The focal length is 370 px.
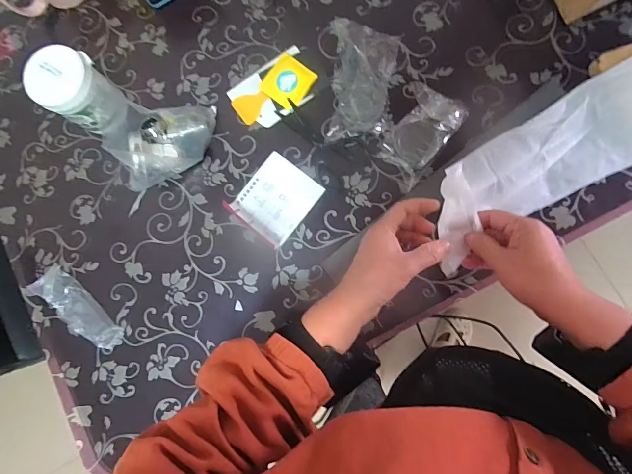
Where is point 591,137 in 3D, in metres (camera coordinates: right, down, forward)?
(0.354, -0.129, 0.472)

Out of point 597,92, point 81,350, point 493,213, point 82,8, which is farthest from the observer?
point 82,8

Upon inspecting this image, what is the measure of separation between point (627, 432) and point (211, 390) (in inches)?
12.25

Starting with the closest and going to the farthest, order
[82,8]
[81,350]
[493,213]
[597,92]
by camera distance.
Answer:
[493,213], [597,92], [81,350], [82,8]

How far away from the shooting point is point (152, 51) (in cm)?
58.3

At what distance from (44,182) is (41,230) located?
7.7cm

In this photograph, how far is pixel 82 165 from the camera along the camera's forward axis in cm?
57.3

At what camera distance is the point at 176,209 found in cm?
54.4

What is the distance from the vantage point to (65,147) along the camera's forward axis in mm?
578

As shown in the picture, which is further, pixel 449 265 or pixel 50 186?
pixel 50 186

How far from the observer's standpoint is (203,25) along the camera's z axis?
1.897 ft

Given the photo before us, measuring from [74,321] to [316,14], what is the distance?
0.577 meters

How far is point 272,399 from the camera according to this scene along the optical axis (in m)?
0.293

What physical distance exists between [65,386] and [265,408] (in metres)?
0.400

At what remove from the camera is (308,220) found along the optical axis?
52.1cm

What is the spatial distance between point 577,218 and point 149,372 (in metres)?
0.618

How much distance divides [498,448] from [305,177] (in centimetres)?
38.5

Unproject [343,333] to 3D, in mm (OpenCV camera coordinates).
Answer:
(25, 88, 332)

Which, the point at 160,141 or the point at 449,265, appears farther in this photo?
the point at 160,141

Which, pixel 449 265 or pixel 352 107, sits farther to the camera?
pixel 352 107

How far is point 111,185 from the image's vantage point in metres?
0.560

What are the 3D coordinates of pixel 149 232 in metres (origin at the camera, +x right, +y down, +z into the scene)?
(-0.247, -0.006, 0.543)

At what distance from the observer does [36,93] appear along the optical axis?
1.558 feet
